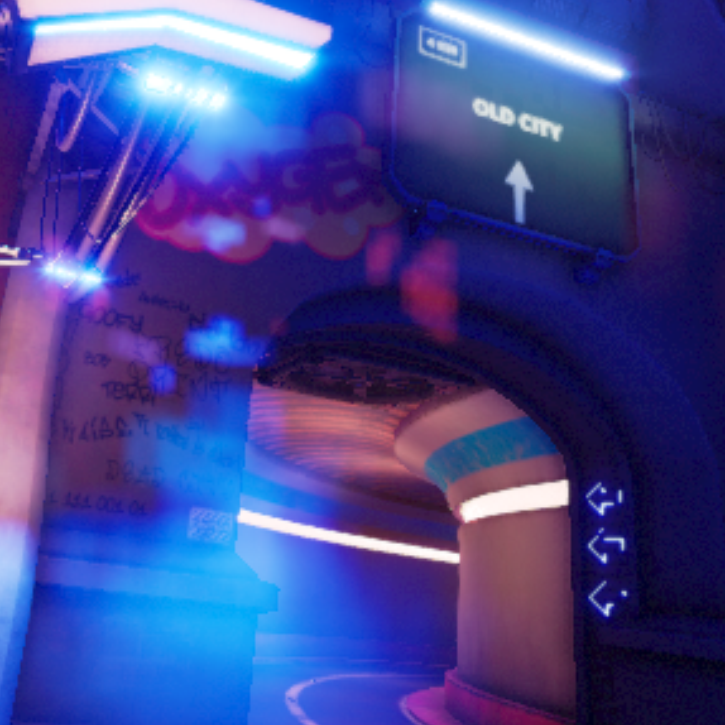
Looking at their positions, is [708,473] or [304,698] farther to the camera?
[304,698]

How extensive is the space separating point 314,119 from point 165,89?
1397 centimetres

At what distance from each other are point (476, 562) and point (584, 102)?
1947 cm

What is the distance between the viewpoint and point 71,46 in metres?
3.06

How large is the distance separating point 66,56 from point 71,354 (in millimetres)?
13376

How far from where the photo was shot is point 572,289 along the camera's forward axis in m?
22.5

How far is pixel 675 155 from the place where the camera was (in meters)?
25.8

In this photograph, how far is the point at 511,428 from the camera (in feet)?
98.2

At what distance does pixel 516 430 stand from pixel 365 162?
13.1 meters

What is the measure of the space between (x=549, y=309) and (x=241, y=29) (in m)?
20.7

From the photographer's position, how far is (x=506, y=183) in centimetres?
2136

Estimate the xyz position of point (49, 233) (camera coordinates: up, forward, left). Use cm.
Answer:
(240, 1410, 584)

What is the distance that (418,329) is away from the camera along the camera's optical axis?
921 inches

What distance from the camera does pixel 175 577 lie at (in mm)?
15080

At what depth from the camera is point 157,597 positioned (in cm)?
1486

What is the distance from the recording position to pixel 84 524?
1508 cm

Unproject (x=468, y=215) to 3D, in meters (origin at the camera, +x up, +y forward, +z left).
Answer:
(3.69, 20.33, -2.44)

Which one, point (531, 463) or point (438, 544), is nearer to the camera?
point (531, 463)

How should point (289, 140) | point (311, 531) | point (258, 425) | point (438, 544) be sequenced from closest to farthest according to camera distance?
1. point (289, 140)
2. point (258, 425)
3. point (311, 531)
4. point (438, 544)

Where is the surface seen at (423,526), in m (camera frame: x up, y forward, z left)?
(-12.55, 67.26, -4.10)

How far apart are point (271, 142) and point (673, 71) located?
619 inches

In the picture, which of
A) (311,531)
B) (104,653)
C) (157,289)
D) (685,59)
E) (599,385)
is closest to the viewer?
(104,653)

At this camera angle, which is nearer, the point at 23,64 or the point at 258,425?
the point at 23,64
